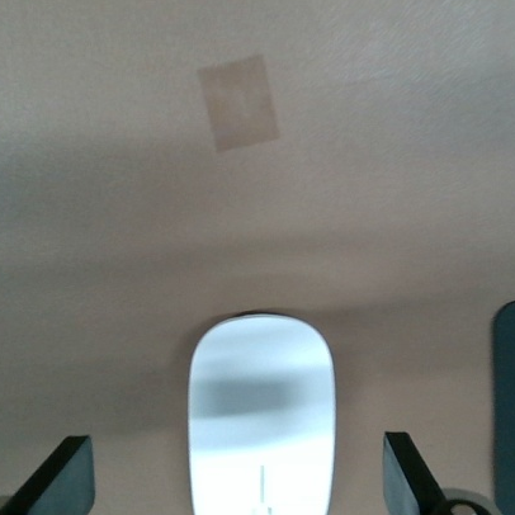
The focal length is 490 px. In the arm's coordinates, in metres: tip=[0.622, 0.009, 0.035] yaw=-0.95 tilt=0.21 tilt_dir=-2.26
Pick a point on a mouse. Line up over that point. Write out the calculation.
Mouse: at (263, 373)
Spot straight below the gripper: (240, 388)
Offset right in the picture ≈ 0.009 m
Offset up in the picture ≈ 0.006 m
Picture right, in the arm's axes = (cos(yaw), sin(yaw)) = (cos(-0.95), sin(-0.95)) = (0.582, -0.813)
Picture up, in the arm's axes = (-sin(yaw), cos(yaw)) = (0.813, 0.582)
Move = offset right × picture right + offset up × picture up = 0.009 × (0.582, -0.813) + 0.006 × (0.813, 0.582) = (0.010, -0.004) m
New position = tip + move = (0.622, 0.009) + (0.010, -0.004) = (0.632, 0.005) m
Length of the move = √(0.010² + (-0.004)²) = 0.011 m
Lined up before moving (within 0.02 m)? 0.011 < 0.02, so yes
